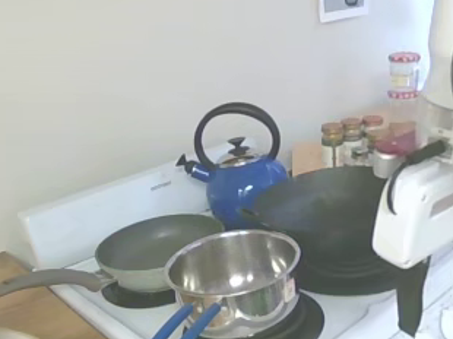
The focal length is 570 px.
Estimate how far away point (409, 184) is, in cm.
45.9
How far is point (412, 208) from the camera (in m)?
0.46
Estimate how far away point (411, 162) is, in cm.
45.6
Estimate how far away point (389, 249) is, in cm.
48.1
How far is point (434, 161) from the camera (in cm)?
48.2
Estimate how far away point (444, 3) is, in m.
0.45
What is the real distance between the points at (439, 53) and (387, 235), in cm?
15.4
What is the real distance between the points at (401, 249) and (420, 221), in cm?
2.8
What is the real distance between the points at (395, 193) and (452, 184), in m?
0.06
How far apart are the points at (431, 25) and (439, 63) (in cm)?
3.2
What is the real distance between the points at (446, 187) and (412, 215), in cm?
4.5
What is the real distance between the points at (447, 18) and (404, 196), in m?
0.14
